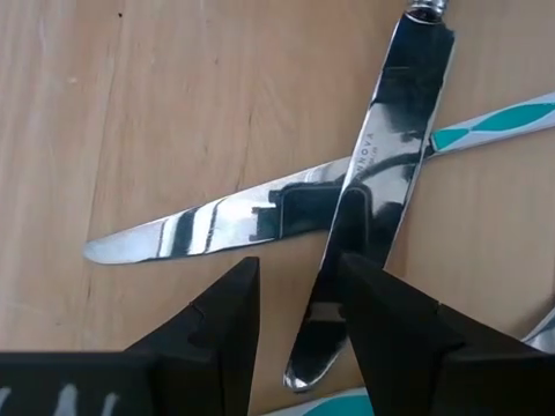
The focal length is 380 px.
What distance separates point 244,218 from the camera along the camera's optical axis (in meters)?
0.120

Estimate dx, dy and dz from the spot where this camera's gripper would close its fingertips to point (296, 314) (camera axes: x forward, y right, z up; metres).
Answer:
(0.010, 0.000, -0.014)

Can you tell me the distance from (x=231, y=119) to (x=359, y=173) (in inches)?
1.75

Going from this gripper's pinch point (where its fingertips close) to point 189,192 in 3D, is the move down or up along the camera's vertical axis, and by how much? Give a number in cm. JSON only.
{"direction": "up", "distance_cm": 2.5}

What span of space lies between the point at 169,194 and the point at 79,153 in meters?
0.031

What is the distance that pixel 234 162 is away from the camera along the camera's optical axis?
121 millimetres

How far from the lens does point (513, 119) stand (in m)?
0.115

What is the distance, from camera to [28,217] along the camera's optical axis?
0.115m

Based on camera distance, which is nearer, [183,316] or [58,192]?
[183,316]

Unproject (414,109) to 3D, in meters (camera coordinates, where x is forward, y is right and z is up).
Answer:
(0.121, 0.043, 0.031)

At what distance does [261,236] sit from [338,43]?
68 millimetres

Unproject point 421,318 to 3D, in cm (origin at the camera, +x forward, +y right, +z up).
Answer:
(6.8, 2.6, -2.0)

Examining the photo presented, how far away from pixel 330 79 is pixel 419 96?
1.13 inches

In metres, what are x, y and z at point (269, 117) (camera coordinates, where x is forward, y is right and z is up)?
(0.122, -0.003, 0.030)

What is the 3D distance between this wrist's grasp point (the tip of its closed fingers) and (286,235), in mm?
16

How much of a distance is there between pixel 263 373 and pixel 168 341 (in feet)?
0.218

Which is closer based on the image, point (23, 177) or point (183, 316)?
point (183, 316)

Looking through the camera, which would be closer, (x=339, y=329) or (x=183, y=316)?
(x=183, y=316)

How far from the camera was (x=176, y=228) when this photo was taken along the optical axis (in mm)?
117

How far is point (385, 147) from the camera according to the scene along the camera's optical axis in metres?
0.120

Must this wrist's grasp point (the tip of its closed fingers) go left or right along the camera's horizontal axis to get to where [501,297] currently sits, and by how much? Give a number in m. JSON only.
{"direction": "right", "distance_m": 0.059}

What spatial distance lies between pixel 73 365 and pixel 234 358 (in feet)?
0.126

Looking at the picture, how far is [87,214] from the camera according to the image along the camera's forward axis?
0.375 feet

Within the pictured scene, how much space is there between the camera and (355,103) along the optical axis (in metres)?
0.122

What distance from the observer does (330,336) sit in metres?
0.116
